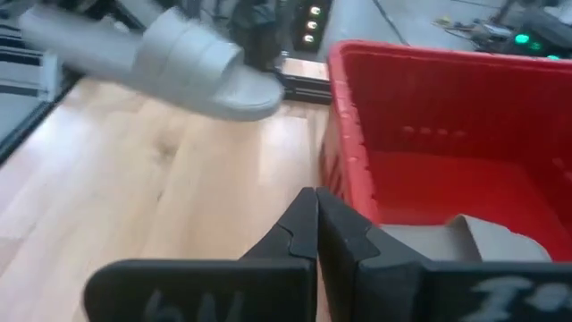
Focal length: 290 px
(1) Give me the direct distance from pixel x=182, y=15 to pixel x=39, y=240. In mm, please.
Solution: 332 millimetres.
(2) Is pixel x=159, y=276 nearer the camera than pixel x=483, y=168, or is it the reverse?
Solution: Pixel x=159, y=276.
(3) How far away from the viewer does pixel x=39, y=240 sit? In mm, please.
Solution: 362 millimetres.
